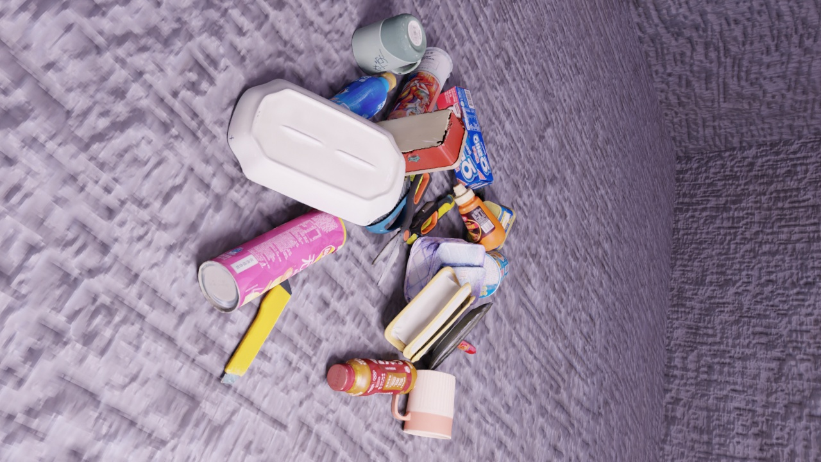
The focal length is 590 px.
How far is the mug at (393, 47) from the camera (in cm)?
102.0
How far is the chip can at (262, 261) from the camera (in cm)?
78.3
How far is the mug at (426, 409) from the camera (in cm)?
103.2
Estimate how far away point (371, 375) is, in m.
0.91
